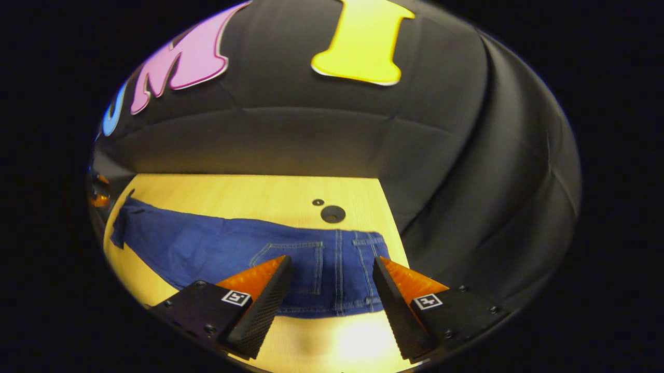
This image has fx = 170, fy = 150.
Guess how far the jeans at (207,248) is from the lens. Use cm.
23.0 cm.

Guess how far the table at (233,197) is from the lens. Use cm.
36.5 cm.

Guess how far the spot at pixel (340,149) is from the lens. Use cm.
38.4 cm.

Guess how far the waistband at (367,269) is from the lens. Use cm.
24.1 cm.

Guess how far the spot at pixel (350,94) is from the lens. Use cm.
26.3 cm.

